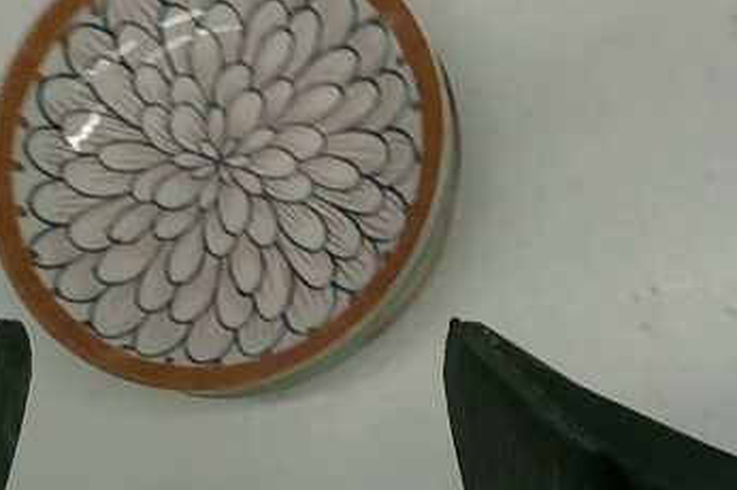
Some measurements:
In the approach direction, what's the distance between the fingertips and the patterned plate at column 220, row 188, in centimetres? About 16.7 centimeters along the axis.
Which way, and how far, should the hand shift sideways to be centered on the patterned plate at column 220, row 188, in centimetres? About 1.4 centimeters to the left, I think.
